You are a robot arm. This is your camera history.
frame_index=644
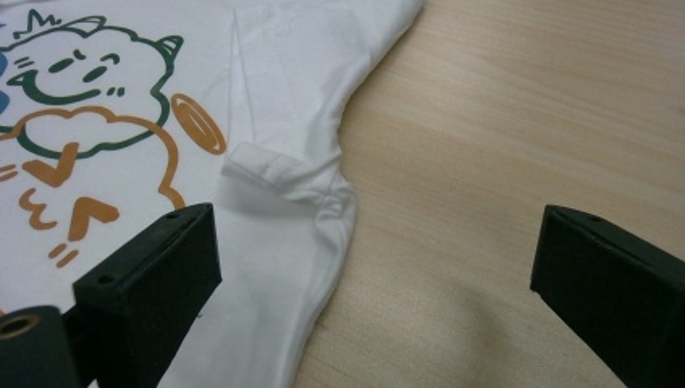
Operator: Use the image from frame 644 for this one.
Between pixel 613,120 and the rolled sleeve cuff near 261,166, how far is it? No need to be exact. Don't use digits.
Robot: sixteen centimetres
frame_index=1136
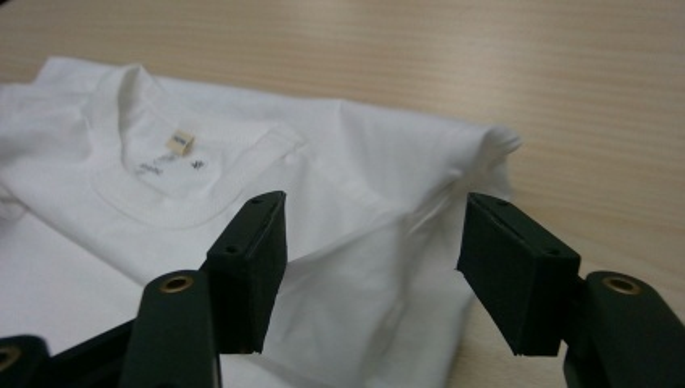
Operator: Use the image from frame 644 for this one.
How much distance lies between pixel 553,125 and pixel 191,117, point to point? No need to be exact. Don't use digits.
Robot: sixteen centimetres
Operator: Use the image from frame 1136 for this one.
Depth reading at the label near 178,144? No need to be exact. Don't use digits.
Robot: twenty centimetres
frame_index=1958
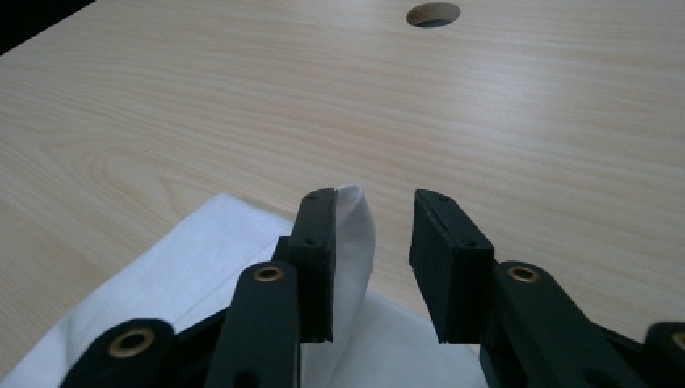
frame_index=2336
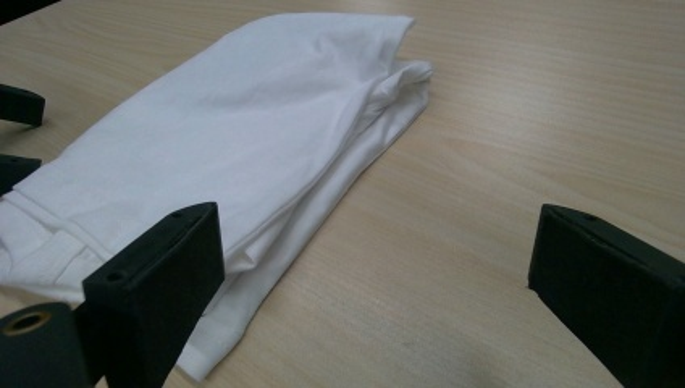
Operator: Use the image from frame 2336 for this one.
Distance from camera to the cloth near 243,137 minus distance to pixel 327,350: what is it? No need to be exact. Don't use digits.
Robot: seven centimetres
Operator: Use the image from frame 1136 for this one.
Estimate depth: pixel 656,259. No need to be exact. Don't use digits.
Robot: thirteen centimetres
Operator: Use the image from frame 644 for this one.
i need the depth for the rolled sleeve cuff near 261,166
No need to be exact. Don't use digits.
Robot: twelve centimetres
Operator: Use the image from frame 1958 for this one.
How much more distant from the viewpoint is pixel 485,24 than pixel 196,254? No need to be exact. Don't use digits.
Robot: ten centimetres
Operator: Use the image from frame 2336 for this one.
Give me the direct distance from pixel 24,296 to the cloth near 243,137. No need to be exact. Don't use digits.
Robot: thirteen centimetres
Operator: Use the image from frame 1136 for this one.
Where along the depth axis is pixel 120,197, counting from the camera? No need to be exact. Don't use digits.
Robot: nineteen centimetres
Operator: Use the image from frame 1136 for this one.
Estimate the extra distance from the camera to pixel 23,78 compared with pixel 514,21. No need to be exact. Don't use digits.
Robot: six centimetres
